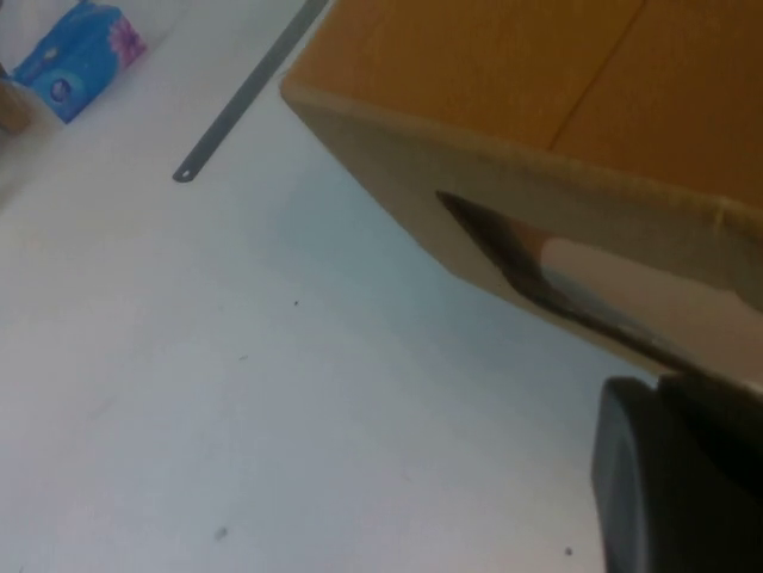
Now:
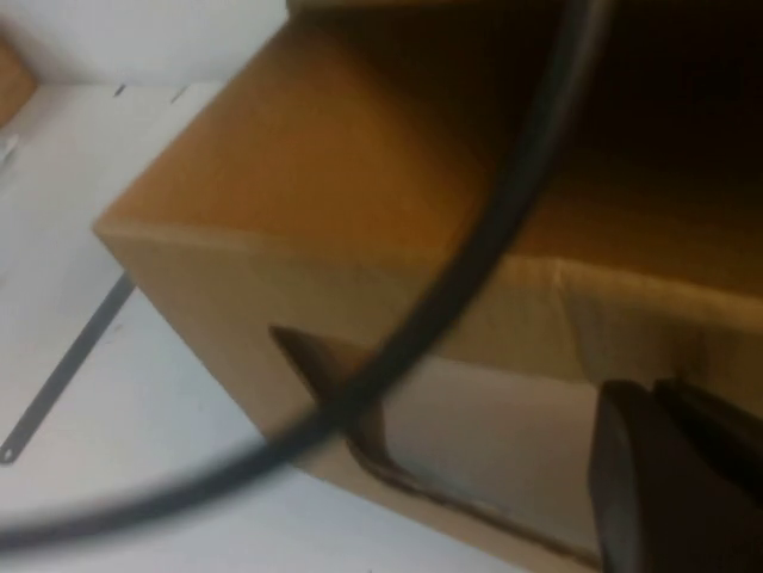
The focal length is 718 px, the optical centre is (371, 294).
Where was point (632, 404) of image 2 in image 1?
on the gripper
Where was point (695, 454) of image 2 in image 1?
on the gripper
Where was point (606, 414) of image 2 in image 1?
on the gripper
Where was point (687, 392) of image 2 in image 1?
on the gripper
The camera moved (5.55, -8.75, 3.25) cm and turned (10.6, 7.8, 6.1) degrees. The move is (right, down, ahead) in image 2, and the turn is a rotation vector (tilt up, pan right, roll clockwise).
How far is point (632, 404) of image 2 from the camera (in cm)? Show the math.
Match in image 1: it moves with the camera, so can't triangulate
Estimated depth ≈ 9.6 cm
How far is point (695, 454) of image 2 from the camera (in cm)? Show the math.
Match in image 1: it moves with the camera, so can't triangulate
Estimated depth ≈ 7.7 cm
